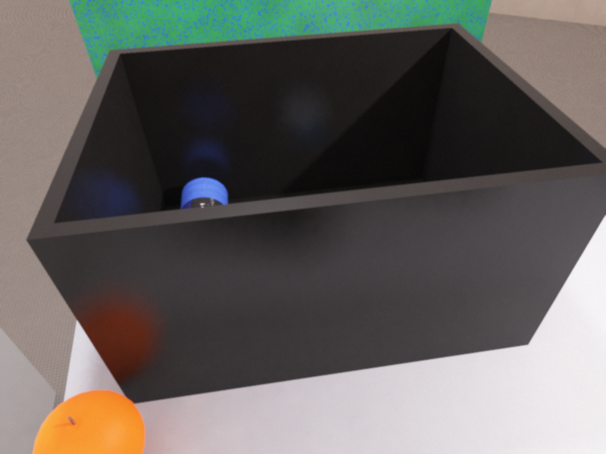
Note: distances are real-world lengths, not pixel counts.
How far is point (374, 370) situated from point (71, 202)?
31.1 cm

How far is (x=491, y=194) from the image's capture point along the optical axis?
0.301m

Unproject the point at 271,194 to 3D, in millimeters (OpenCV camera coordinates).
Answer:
(-45, -48, 639)

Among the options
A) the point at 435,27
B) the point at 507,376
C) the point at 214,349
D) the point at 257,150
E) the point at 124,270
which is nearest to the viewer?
the point at 124,270

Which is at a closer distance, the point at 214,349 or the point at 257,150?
the point at 214,349

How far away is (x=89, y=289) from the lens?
1.005ft

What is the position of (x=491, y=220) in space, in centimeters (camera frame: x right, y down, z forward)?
(13.6, -0.5, 31.9)

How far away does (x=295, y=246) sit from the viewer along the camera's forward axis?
307 mm

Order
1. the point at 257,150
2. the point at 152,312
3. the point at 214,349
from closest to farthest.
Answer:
1. the point at 152,312
2. the point at 214,349
3. the point at 257,150

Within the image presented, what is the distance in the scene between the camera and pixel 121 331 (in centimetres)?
34.3

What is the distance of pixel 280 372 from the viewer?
421 mm

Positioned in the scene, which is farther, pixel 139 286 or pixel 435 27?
pixel 435 27

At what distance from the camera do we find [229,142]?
22.52 inches

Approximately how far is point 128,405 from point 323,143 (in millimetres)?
387

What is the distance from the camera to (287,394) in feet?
1.389

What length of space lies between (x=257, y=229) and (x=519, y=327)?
292 mm

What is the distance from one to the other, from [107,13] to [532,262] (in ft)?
2.510

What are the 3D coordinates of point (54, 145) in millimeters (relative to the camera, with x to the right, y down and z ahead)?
(-1080, -354, 1923)

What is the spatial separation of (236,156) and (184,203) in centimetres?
9.5

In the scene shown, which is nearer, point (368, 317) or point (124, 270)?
point (124, 270)

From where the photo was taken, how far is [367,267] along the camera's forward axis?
1.097ft

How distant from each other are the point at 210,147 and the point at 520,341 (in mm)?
423

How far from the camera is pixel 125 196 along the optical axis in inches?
17.22
